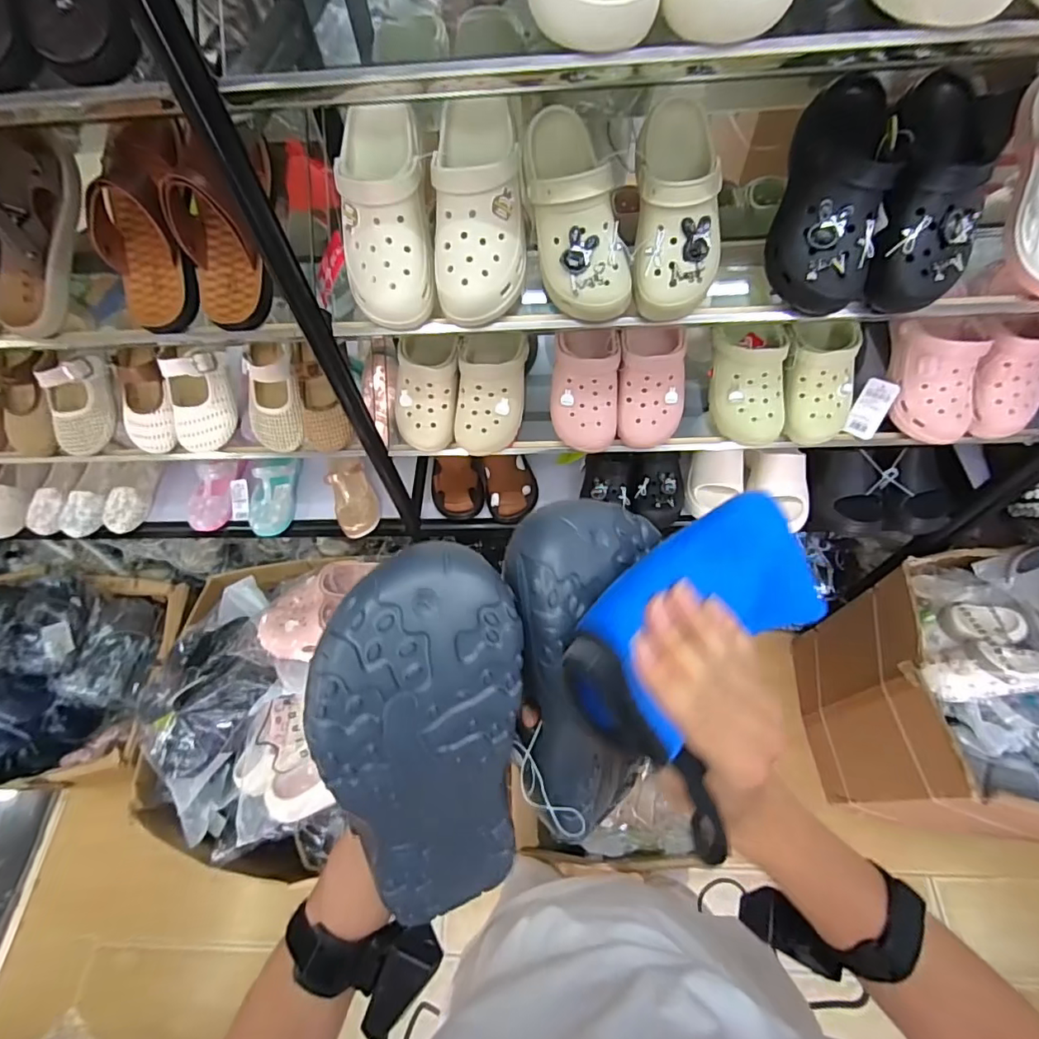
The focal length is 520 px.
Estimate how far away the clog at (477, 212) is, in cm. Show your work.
Edge pixels: (472, 98), (481, 327)
Physical size ≈ 27.1 cm
Size in pixels = sqrt((481 - 472)^2 + (327 - 98)^2) = 229 px
Distance = focal length * physical size / size in pixels = 520 * 27.1 / 229 = 61.5 cm
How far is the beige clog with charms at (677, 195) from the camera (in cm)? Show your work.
Edge pixels: (679, 96), (675, 320)
Physical size ≈ 25.1 cm
Size in pixels = sqrt((679 - 675)^2 + (320 - 96)^2) = 224 px
Distance = focal length * physical size / size in pixels = 520 * 25.1 / 224 = 58.3 cm
